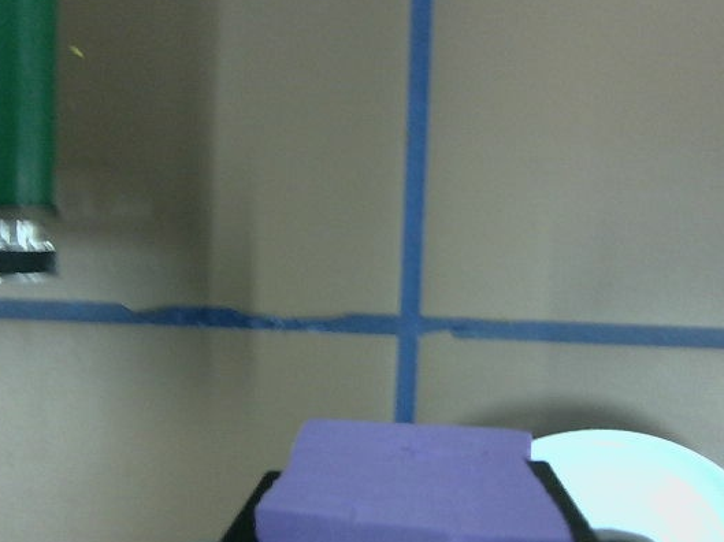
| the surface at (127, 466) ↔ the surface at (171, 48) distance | 0.20m |
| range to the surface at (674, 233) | 0.29m |
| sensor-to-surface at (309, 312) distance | 0.30m |
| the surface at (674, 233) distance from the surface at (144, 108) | 0.25m |
